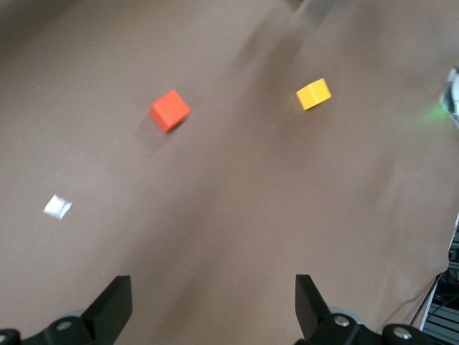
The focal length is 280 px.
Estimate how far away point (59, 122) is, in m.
0.464
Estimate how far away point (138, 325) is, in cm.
47.9
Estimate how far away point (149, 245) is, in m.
0.501
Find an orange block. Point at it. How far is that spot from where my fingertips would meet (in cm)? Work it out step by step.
Where the fingertips would meet: at (214, 280), depth ≈ 16.4 cm
Orange block: at (169, 109), depth ≈ 50.0 cm
Ahead = object depth - fingertip depth = 50.0 - 16.4 = 33.6 cm
Right of the fingertips ≈ -10.1 cm
Down from the fingertips ≈ -18.1 cm
Distance = sqrt(ahead^2 + right^2 + down^2) = sqrt(33.6^2 + (-10.1)^2 + (-18.1)^2) = 39.5 cm
